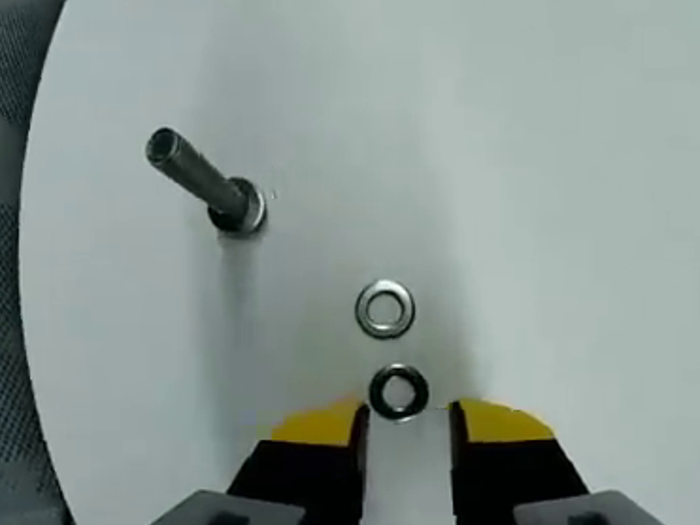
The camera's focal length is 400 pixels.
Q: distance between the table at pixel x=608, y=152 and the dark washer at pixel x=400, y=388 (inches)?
5.0 inches.
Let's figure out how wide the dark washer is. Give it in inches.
0.8 inches.
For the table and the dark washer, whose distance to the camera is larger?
The table.
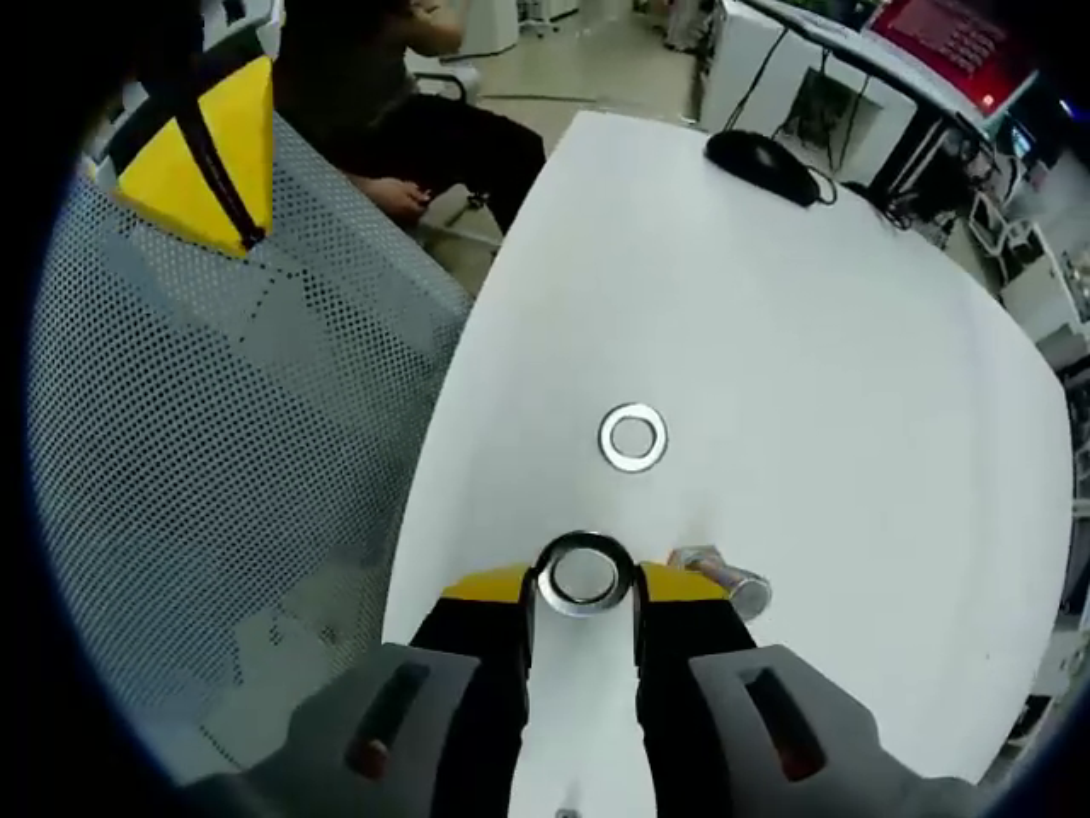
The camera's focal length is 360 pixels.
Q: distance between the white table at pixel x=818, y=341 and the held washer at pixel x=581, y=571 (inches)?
8.3 inches.
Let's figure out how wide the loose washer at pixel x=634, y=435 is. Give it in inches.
1.5 inches.
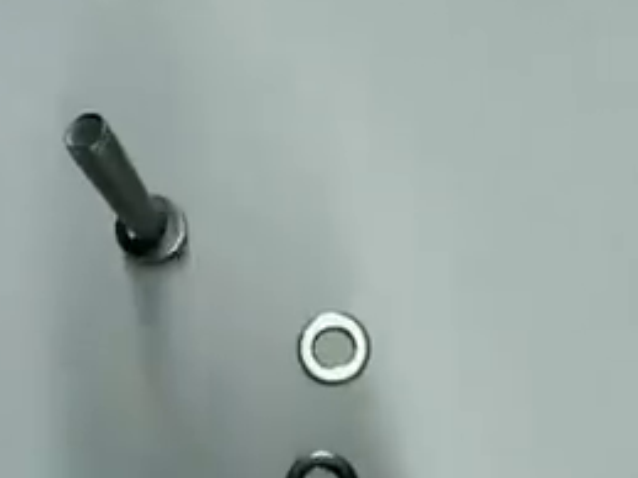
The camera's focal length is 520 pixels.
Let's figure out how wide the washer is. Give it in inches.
0.8 inches.
